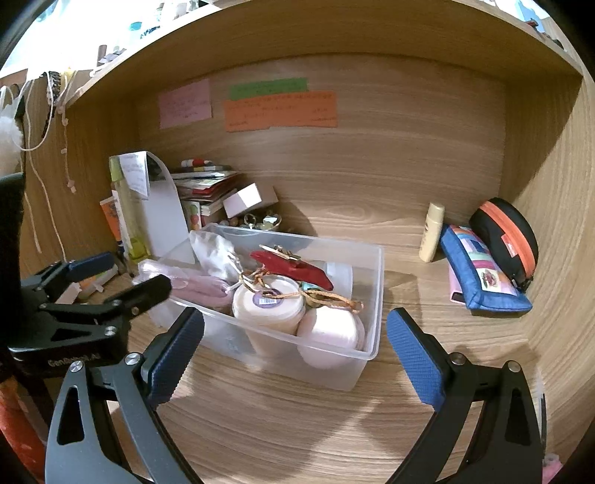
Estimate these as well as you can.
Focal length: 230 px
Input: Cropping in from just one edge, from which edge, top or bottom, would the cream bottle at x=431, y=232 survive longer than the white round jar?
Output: bottom
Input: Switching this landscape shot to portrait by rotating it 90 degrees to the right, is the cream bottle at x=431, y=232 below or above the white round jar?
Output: below
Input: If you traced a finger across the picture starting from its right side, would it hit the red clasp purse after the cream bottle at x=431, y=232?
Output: yes
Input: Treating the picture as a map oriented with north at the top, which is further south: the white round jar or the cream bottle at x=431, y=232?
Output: the white round jar
